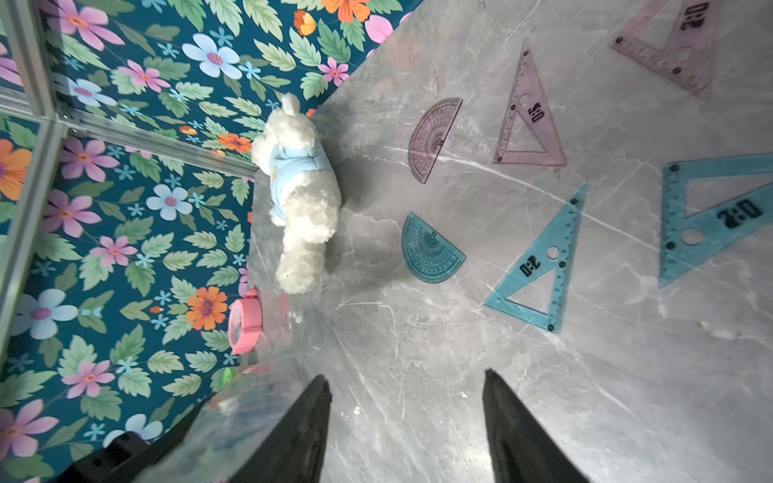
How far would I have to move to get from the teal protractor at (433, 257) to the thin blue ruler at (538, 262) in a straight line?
about 11.2 centimeters
